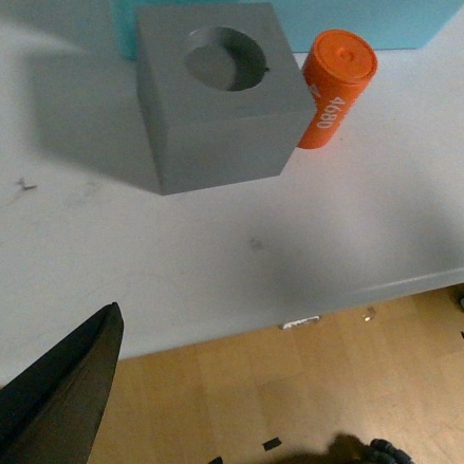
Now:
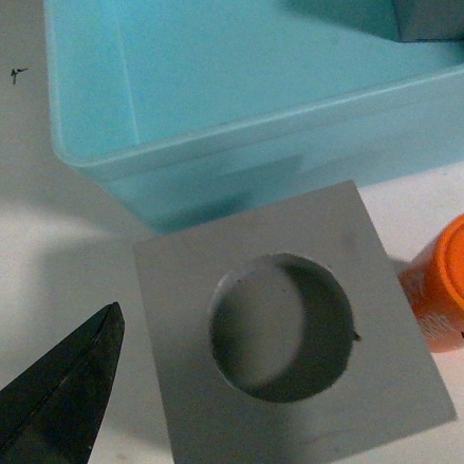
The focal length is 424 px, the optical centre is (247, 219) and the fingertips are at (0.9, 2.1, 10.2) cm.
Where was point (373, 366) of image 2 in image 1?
[275, 82]
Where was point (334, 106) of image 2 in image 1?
out of view
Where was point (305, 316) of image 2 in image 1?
[237, 70]
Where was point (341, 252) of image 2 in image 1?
[261, 32]
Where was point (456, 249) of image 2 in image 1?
[323, 44]
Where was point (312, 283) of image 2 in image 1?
[242, 53]
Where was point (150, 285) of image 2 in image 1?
[147, 30]
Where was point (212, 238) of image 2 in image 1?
[186, 15]
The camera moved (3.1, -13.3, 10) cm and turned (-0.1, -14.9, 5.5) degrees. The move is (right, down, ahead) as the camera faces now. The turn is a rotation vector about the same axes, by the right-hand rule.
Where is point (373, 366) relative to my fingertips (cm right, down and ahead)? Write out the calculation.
In image 1: (275, 82)
Lens distortion: small
Corrected for the turn = (275, 82) rotated by (0.1, 14.9, -5.5) degrees = (376, 67)
Shift in y = 67 - 366 = -299 px
Pixels from centre = 67 - 219 = -152 px
Depth = (focal length × move down - pixels from centre × move ahead) / shift = (424 × (-13.3) - (-152) × 10) / (-299) = (-5639.2 - (-1520)) / (-299) = -4119.2 / (-299) = 13.8 cm
Right of the camera = (x - centre x) × depth / focal length = (373 - 247) × 13.8 / 424 = 4.1 cm
Down from the camera = (y - centre y) × depth / focal length = (366 - 219) × 13.8 / 424 = 4.8 cm
Offset = (right, down, depth) - fingertips = (4.1, 4.8, 13.8) - (0.9, 2.1, 10.2) = (3.2, 2.7, 3.6) cm
If I closed now, would that point be between the fingertips? no
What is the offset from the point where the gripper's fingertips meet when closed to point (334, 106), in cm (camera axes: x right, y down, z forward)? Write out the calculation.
In image 1: out of view, so can't triangulate
Estimated depth ≈ 15.3 cm
Right of the camera = (x - centre x) × depth / focal length = (334 - 247) × 15.3 / 424 = 3.1 cm
Down from the camera = (y - centre y) × depth / focal length = (106 - 219) × 15.3 / 424 = -4.1 cm
Offset = (right, down, depth) - fingertips = (3.1, -4.1, 15.3) - (0.9, 2.1, 10.2) = (2.2, -6.2, 5.1) cm
If I closed now, would that point be between the fingertips? no
